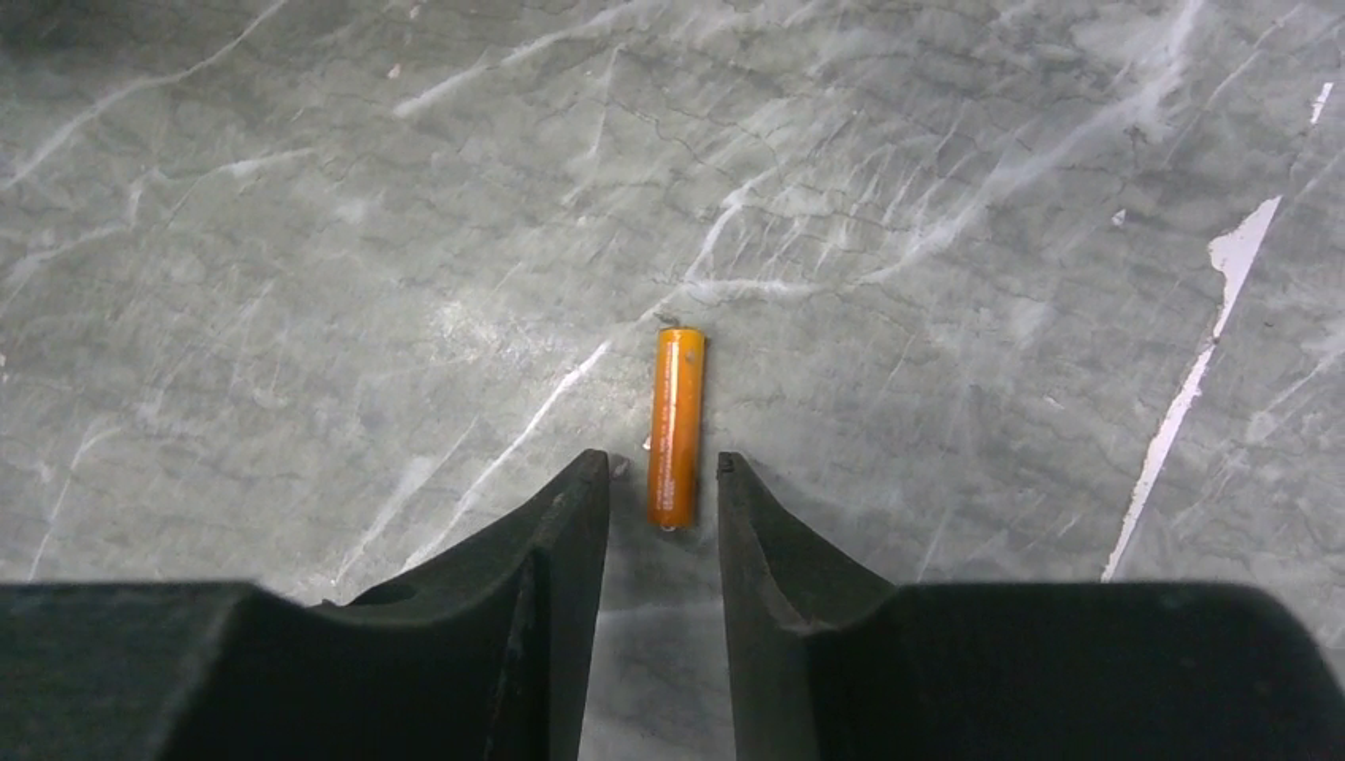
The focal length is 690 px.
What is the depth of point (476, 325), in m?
0.16
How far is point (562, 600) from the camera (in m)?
0.09
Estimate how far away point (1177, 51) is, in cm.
15.7
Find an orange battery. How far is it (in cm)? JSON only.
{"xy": [679, 371], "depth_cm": 14.9}
